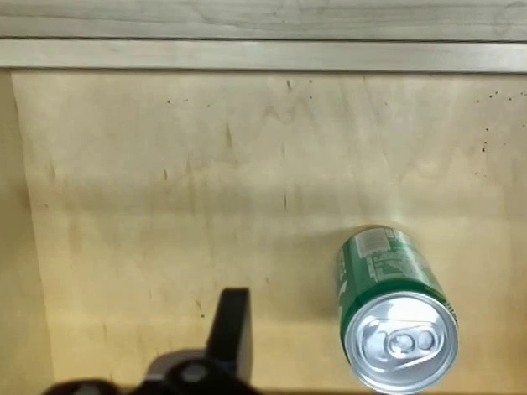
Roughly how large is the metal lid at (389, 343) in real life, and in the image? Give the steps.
Actual size ≈ 5.3 cm
Edges: (344, 343), (456, 343)
Size in the image = 456 − 344 = 112 px
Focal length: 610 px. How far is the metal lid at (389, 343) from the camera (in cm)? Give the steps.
Depth = focal length × actual size / size in the image = 610 × 5.3 / 112 = 28.9 cm
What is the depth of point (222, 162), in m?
0.368
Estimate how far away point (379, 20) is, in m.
0.240
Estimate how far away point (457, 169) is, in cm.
36.4
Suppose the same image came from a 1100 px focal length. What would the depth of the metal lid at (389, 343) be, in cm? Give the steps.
Depth = focal length × actual size / size in the image = 1100 × 5.3 / 112 = 52.1 cm
